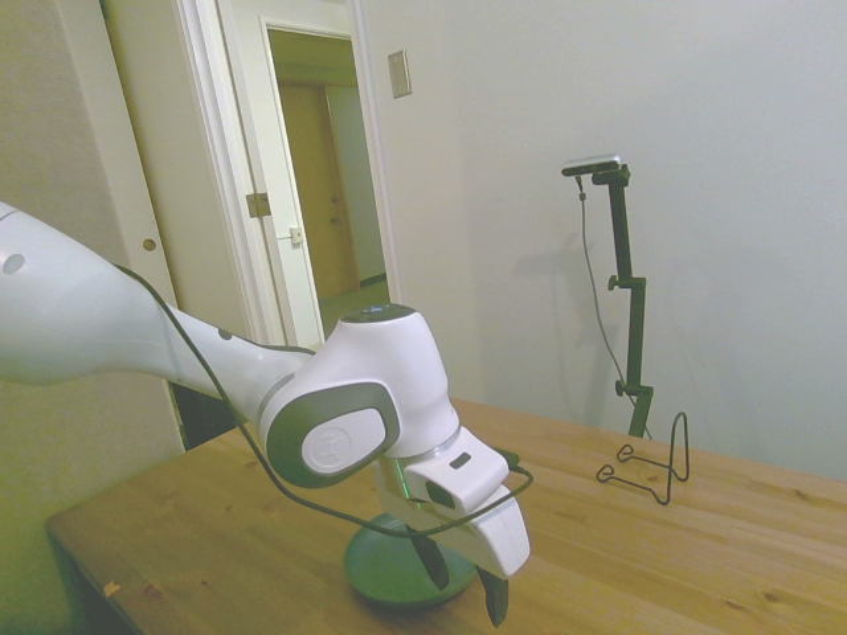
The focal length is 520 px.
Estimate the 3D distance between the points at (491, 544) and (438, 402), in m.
0.128
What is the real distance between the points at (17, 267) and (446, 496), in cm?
35.1
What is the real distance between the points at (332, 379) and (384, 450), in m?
0.075
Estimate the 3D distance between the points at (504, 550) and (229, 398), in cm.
29.2
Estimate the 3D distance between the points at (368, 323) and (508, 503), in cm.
20.2
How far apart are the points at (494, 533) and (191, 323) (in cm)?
32.6
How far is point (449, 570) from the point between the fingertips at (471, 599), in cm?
4.3
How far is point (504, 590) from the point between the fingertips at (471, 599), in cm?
6.7
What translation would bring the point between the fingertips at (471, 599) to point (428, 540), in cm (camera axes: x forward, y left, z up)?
0.9, 4.8, 6.1
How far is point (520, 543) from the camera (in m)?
0.463
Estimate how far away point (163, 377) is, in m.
0.470
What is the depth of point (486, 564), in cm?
47.6
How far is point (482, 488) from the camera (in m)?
0.447
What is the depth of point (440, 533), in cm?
52.1
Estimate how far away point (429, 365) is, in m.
0.461
